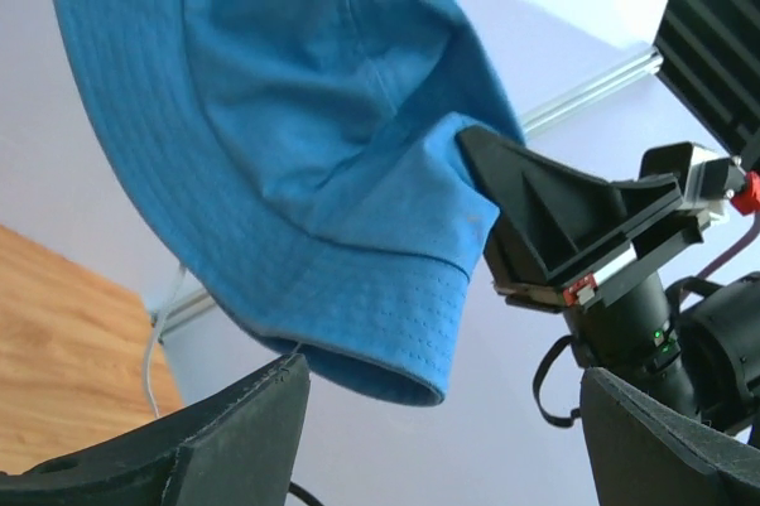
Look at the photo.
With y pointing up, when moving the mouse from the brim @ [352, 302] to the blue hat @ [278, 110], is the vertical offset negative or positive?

Positive.

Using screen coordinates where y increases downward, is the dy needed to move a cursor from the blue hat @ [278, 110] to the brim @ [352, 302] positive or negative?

Positive.

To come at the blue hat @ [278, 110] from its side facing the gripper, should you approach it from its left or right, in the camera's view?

Right.

